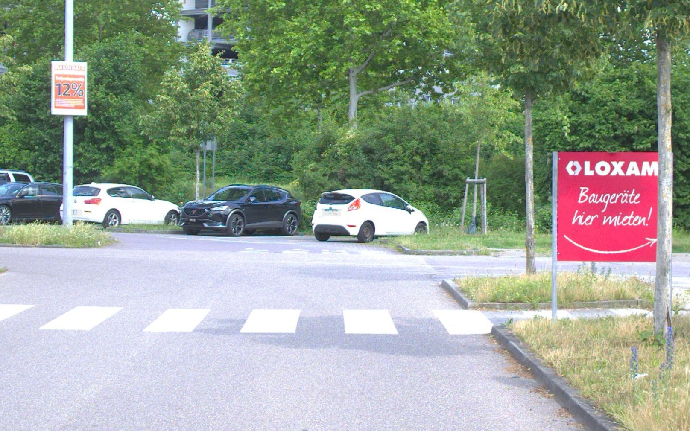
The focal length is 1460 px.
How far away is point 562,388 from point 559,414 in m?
0.87

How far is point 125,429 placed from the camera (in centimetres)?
884

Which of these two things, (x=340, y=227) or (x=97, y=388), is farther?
(x=340, y=227)

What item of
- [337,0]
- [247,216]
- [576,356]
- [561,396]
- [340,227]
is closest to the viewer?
[561,396]

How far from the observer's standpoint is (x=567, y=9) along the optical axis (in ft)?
36.5

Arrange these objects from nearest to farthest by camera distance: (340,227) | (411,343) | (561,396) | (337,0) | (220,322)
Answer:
(561,396) → (411,343) → (220,322) → (340,227) → (337,0)

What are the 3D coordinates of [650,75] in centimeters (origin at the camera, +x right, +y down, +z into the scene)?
(933, -425, 4469)

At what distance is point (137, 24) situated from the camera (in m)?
67.7

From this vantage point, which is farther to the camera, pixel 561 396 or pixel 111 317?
pixel 111 317

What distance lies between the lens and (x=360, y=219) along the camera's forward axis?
128ft

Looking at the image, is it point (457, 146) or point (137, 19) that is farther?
point (137, 19)

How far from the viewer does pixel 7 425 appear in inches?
347

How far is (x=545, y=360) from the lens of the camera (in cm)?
1159

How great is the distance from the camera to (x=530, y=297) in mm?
16695

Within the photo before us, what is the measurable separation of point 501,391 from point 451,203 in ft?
126

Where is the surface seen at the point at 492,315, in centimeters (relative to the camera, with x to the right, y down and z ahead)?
(161, 109, 1600)

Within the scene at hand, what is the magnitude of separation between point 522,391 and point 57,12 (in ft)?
189

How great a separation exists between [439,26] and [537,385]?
45.9 m

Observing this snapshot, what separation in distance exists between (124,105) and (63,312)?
1625 inches

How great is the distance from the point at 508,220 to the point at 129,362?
101ft

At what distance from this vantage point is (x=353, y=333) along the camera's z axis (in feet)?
47.1

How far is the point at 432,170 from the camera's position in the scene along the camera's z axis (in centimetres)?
4923

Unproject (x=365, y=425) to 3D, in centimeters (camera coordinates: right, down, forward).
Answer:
(12, 127, 890)
